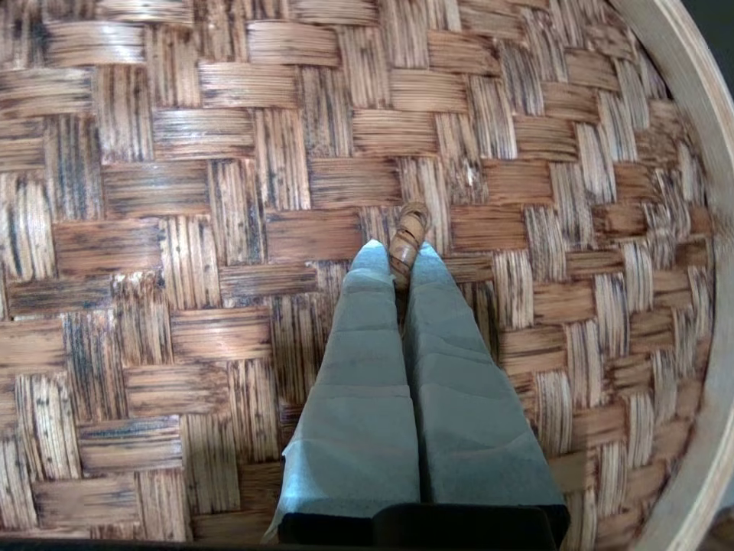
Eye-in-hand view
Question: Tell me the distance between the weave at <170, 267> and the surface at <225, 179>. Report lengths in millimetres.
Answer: Approximately 29 millimetres.

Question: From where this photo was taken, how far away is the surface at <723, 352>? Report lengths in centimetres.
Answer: Approximately 17.1 centimetres.

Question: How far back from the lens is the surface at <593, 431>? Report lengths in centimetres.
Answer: Approximately 16.2 centimetres.

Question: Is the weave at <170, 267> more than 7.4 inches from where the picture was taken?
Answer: No.

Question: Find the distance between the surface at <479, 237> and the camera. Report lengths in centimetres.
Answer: Approximately 15.8 centimetres.

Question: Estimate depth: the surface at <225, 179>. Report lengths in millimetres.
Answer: Approximately 142 millimetres.

